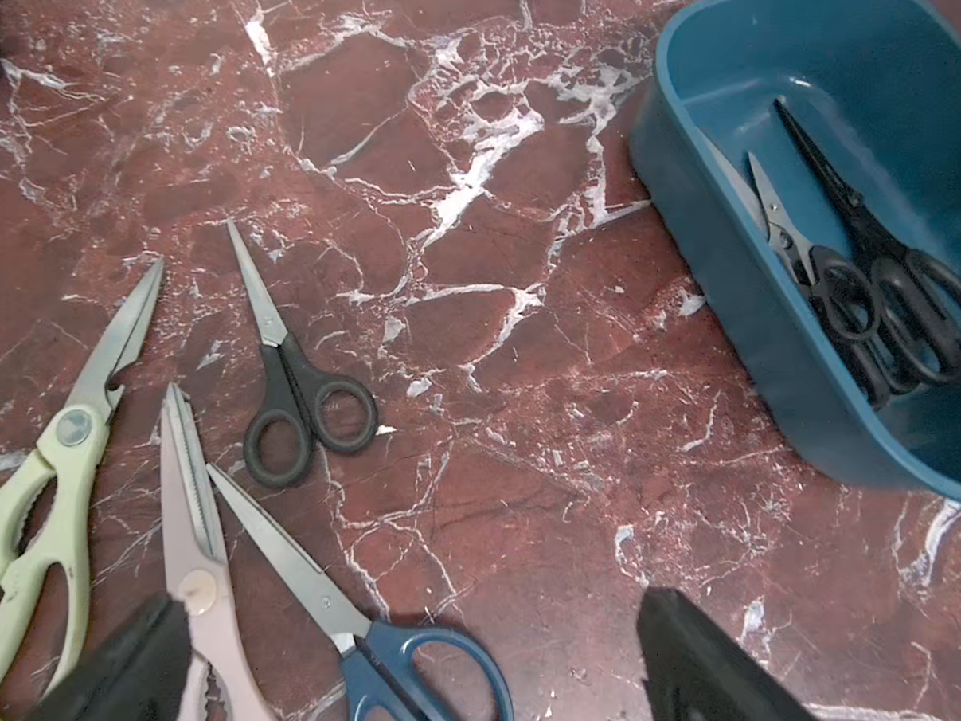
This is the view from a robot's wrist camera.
1. Please say distance from gripper finger tip until the cream scissors at 71,445. Tell me briefly.
The distance from the fingertips to the cream scissors at 71,445 is 21.5 cm.
2. How far is the blue-handled scissors at 378,648 from the end of the gripper fingers? Tell me briefly.
The blue-handled scissors at 378,648 is located 15.3 cm from the end effector's fingertips.
